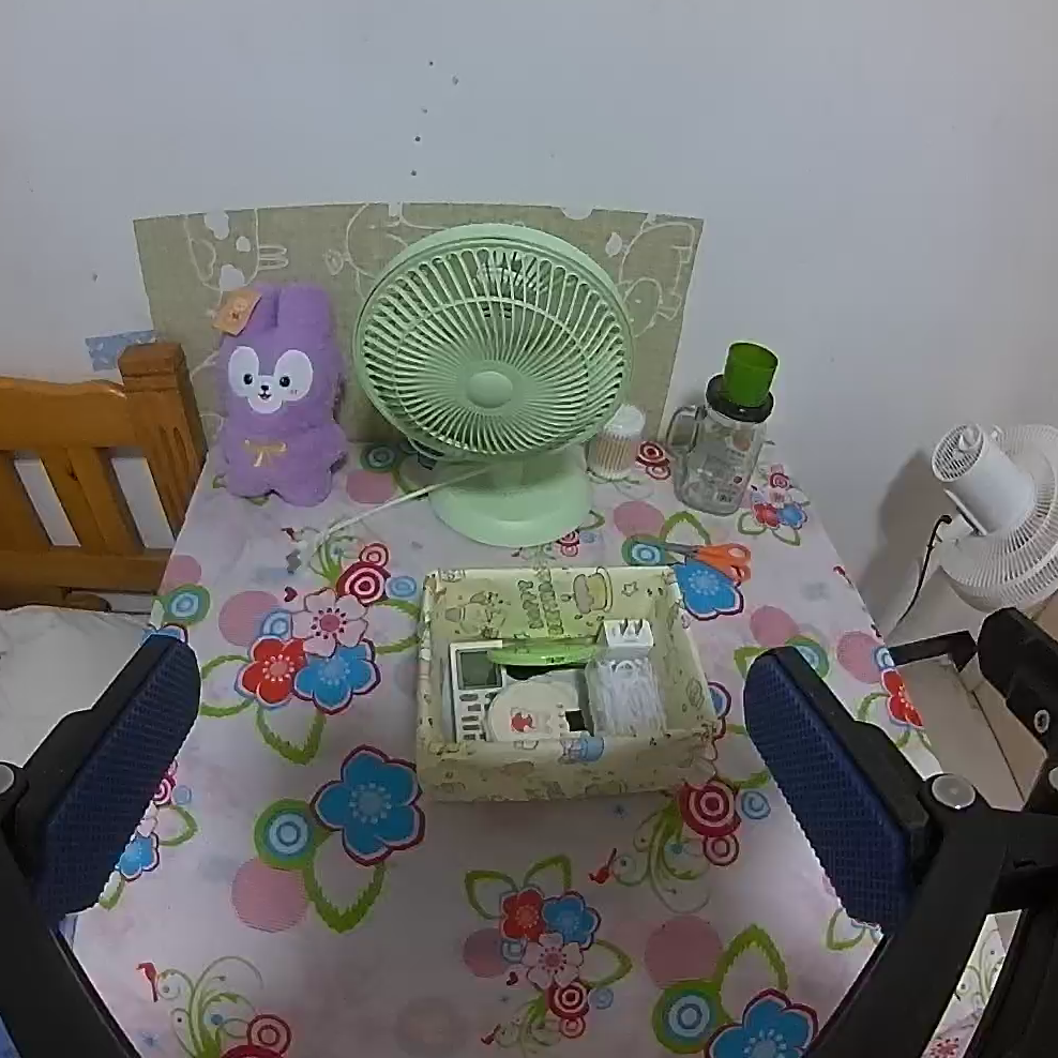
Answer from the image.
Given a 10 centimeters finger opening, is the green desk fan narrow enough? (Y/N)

N

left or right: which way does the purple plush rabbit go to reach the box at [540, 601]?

right

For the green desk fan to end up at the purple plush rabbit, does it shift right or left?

left

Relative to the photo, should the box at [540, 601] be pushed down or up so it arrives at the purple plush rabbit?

up

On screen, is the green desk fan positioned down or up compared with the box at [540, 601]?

up

